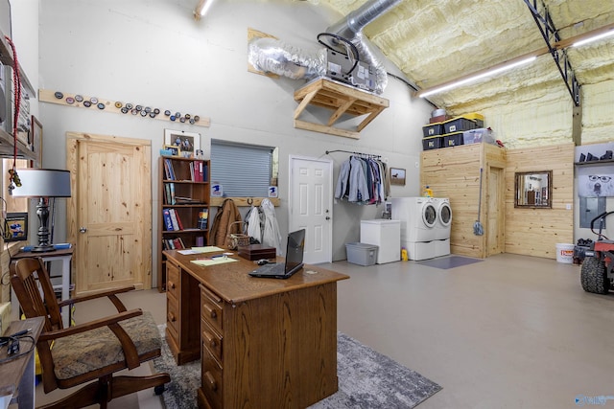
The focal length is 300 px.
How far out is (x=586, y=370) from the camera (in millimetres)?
2145

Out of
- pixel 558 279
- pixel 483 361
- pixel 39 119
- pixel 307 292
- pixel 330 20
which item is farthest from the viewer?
pixel 330 20

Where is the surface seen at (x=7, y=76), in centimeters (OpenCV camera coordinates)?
(-152, -65, 154)

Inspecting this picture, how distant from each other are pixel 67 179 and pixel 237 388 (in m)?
2.32

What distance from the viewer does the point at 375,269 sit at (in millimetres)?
5242

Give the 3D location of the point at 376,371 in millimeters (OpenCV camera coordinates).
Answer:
(487, 1170, 2133)

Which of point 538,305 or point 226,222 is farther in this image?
point 226,222

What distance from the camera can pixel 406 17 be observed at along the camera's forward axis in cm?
566

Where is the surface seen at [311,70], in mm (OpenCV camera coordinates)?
(69, -2153, 4879)

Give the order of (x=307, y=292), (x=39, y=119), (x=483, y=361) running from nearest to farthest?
(x=307, y=292)
(x=483, y=361)
(x=39, y=119)

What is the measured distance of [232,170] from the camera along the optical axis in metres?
4.80

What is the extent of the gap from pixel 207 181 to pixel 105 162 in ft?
4.05

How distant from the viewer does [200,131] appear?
4.42 meters

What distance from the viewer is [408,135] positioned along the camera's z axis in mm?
7039

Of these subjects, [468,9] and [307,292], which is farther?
[468,9]

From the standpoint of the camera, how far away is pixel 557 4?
4.76 meters

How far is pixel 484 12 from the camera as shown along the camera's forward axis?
520 centimetres

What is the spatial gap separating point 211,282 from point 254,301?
29cm

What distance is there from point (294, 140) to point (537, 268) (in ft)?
15.8

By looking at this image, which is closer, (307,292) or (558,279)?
(307,292)

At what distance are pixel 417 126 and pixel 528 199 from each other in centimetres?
285

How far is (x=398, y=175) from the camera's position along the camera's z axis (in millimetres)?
6875

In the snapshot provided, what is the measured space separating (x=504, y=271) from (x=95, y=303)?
595 centimetres
